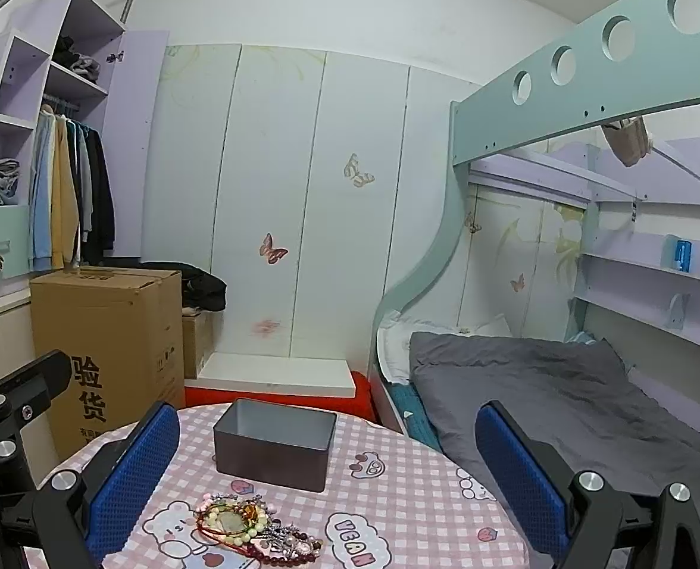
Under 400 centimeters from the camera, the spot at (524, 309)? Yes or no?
Yes

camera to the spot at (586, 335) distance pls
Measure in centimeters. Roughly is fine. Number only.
172

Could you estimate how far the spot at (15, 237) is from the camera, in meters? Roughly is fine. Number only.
0.81

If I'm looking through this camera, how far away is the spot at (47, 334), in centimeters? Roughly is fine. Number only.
83

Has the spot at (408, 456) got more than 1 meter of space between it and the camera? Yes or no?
No

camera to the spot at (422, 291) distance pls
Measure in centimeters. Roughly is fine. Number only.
168

